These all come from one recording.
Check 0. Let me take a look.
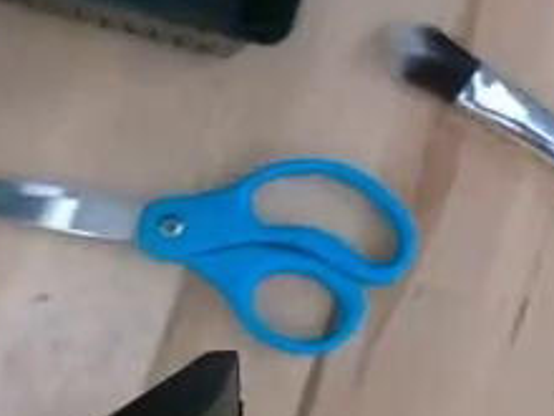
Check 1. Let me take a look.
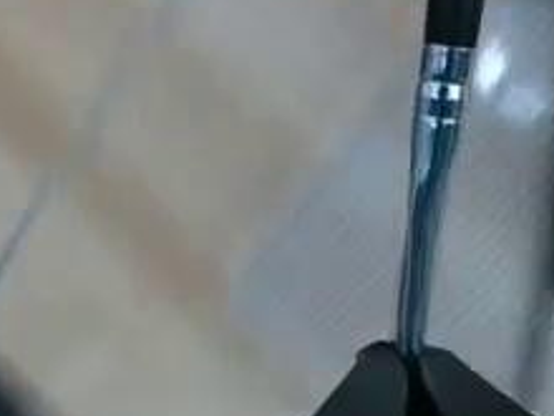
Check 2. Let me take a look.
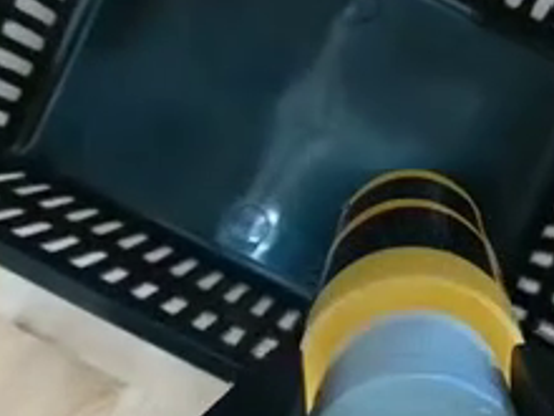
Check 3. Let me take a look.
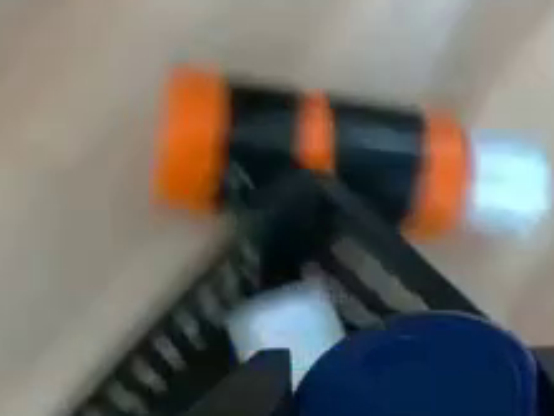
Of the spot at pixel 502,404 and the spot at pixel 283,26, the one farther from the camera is the spot at pixel 283,26.
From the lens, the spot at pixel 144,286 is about twenty-two centimetres away.
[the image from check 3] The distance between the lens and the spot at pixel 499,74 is twenty-four centimetres.
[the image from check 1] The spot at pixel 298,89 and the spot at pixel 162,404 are eleven centimetres apart.
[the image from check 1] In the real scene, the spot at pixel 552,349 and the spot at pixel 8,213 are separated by eighteen centimetres, point to point.
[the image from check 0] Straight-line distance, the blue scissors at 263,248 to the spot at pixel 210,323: three centimetres.
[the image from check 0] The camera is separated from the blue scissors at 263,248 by twenty-four centimetres.
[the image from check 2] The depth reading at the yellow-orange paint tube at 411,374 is nine centimetres.
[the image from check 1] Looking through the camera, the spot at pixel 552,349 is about twenty-two centimetres away.
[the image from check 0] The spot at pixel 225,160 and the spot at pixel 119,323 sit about six centimetres from each other.
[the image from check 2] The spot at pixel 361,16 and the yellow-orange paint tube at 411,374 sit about fourteen centimetres from each other.
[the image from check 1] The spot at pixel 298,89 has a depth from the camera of twenty-four centimetres.
